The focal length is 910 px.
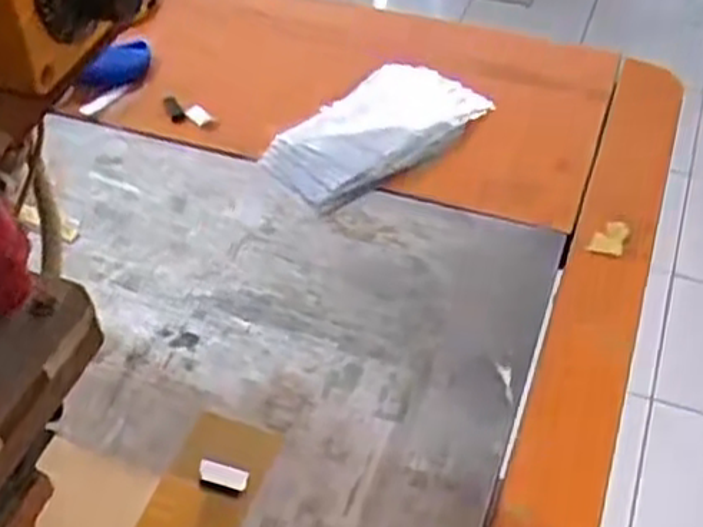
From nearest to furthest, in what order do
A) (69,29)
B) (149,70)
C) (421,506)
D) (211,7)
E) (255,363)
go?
1. (69,29)
2. (421,506)
3. (255,363)
4. (149,70)
5. (211,7)

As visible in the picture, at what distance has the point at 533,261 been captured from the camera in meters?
0.58

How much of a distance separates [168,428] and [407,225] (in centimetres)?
20.4

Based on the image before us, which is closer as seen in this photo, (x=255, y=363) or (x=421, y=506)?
(x=421, y=506)

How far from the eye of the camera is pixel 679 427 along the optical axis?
1.52 meters

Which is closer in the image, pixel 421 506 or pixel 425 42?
pixel 421 506

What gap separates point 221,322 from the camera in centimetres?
53.3

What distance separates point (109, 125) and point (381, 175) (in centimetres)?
21.3

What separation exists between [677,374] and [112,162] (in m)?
1.22

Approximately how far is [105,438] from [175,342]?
70 millimetres

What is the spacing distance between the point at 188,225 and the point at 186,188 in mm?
42

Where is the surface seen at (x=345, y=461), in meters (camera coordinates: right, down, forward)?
(-0.003, 0.102, 0.469)

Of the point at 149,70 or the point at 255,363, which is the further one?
the point at 149,70

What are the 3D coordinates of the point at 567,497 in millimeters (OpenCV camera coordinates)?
(106, 115, 447)

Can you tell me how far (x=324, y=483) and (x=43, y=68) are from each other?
245mm

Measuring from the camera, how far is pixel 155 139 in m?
0.66

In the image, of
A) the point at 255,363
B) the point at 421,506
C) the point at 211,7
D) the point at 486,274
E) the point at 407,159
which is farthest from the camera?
the point at 211,7

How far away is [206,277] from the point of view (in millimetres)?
560

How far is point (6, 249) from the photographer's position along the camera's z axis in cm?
34.7

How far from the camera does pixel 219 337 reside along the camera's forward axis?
52.7cm

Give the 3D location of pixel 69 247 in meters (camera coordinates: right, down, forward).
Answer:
(-0.179, -0.010, 0.579)

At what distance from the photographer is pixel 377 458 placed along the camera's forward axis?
46.0 cm

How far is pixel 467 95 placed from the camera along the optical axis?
26.02 inches
